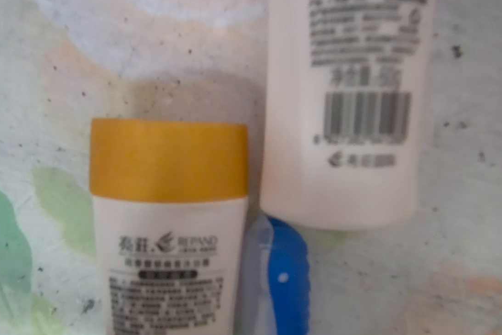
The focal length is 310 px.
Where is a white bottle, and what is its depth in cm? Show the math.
Location: (180, 228)
Endpoints: (104, 284), (236, 284)
Apparent size = 236 − 104 = 132 px
True size ≈ 3.4 cm
Distance from the camera = focal length × true size ÷ apparent size = 310 × 3.4 ÷ 132 = 8.0 cm
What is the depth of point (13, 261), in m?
0.10
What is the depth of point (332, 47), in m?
0.06
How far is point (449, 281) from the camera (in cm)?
10.0
